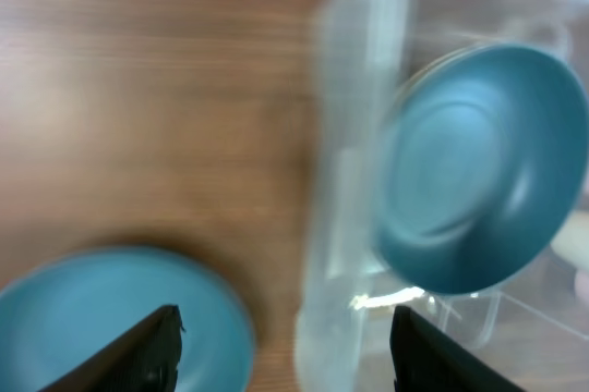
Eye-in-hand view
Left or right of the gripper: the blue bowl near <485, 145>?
right
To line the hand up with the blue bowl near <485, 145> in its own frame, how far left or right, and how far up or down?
Right by 17.6 centimeters, down by 2.5 centimeters
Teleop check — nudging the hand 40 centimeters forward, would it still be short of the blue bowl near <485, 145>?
Nope
